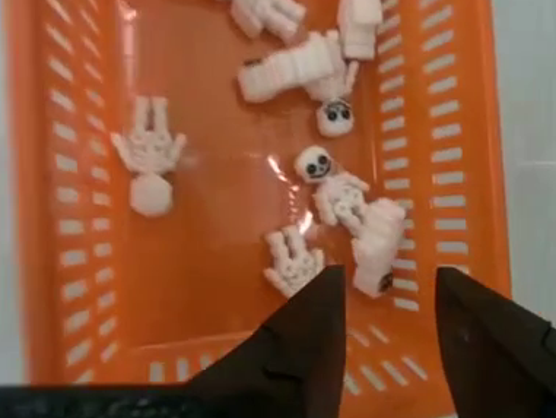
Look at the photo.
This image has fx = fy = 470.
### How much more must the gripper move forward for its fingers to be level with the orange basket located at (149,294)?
3 centimeters

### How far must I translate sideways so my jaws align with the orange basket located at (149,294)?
Left 7 centimeters

